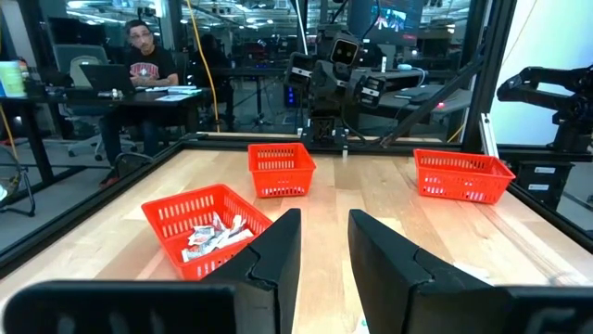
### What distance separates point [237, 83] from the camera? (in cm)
336.9 centimeters

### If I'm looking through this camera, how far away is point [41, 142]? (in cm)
244.7 centimeters

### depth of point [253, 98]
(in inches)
134.4 inches

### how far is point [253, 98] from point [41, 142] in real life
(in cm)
196.4 centimeters

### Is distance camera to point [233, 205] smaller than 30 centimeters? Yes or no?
no

